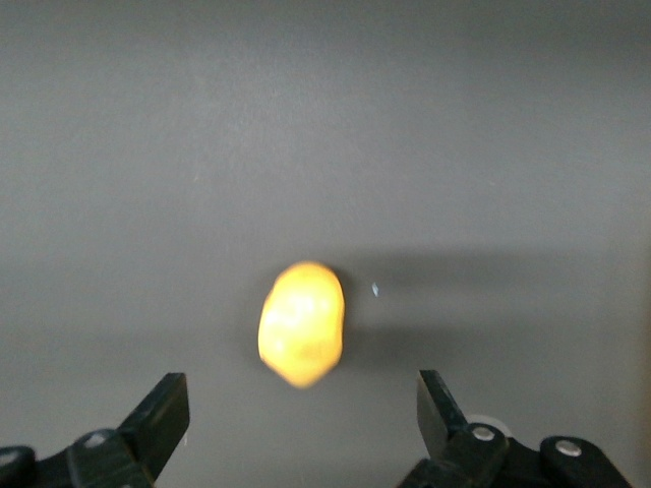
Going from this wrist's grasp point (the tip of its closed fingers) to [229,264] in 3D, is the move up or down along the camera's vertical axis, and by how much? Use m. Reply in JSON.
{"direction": "up", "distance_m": 0.049}

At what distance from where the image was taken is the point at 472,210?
1.027 ft

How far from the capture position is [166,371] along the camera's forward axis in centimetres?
33.5

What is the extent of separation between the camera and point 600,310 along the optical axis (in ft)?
1.058

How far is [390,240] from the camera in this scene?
31.7 centimetres

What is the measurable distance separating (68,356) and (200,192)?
18.4 cm

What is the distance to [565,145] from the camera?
1.000 ft

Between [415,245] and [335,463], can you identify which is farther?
[335,463]

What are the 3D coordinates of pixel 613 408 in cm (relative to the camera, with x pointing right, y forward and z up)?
(24.3, 33.3, -13.6)

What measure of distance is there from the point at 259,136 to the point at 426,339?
21.3 cm

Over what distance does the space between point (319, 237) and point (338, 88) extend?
116 millimetres

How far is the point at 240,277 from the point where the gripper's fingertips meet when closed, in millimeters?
175

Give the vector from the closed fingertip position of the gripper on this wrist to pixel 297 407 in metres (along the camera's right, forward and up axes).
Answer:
(-0.016, 0.174, -0.074)

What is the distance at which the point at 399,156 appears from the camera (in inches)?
12.13

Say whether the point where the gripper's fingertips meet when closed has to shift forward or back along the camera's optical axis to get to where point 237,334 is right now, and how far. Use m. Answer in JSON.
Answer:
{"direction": "forward", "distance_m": 0.166}

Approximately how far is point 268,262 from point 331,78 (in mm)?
152

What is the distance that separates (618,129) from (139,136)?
37.4cm

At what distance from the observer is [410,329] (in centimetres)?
32.7

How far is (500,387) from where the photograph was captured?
333mm

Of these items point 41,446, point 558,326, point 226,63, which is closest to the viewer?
point 226,63

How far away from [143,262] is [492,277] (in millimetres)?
286

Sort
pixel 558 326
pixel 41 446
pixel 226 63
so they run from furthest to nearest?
pixel 41 446 > pixel 558 326 > pixel 226 63

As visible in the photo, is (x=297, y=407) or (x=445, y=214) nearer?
(x=445, y=214)

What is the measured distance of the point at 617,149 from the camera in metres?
0.305

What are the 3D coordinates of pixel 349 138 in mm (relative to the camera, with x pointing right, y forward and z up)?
(16, 307, 85)

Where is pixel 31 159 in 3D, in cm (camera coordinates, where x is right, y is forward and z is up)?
(-23.8, 31.2, 7.1)
